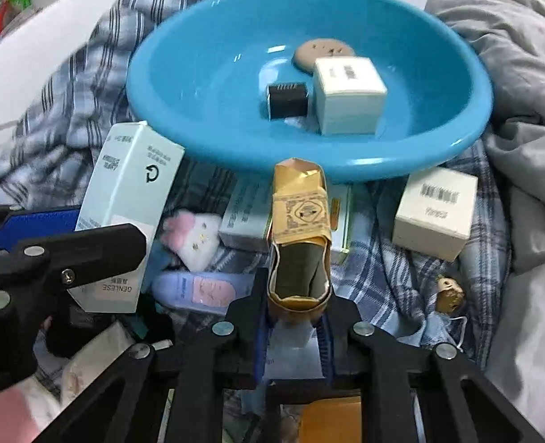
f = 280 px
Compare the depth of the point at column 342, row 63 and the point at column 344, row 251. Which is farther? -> the point at column 342, row 63
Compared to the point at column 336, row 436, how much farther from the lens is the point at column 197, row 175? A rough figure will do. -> 14 cm
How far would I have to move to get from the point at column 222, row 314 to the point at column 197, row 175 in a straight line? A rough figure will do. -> 12 cm
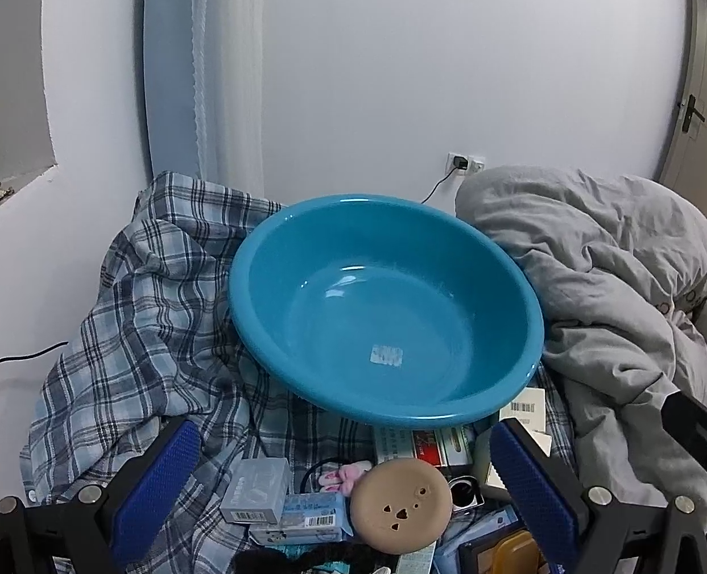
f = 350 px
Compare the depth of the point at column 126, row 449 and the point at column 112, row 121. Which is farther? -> the point at column 112, row 121
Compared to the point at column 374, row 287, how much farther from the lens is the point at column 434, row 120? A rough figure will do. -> 76 cm
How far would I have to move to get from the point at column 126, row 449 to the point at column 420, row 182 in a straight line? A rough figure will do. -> 141 cm
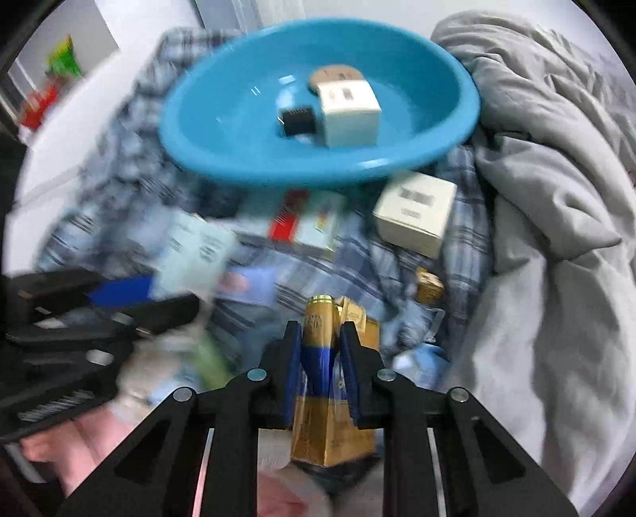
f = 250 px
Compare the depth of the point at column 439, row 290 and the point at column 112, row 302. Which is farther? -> the point at column 439, row 290
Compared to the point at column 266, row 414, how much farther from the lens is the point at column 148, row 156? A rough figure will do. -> 20 cm
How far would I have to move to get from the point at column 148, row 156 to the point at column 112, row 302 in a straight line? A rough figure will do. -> 26 cm
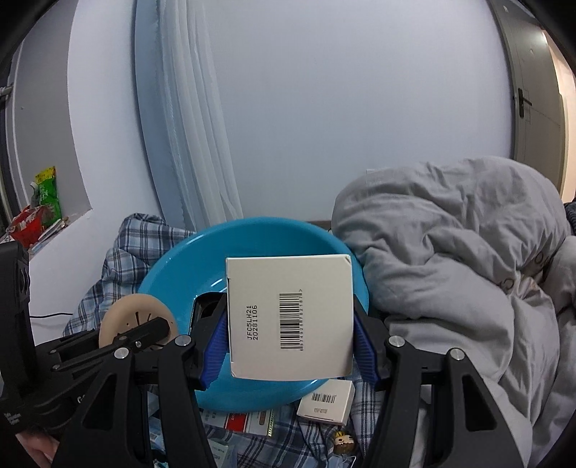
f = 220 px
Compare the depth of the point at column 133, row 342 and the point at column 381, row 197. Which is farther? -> the point at column 381, row 197
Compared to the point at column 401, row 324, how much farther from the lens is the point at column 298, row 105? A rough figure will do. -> 85 cm
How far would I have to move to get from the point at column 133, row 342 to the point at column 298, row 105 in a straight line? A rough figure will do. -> 127 cm
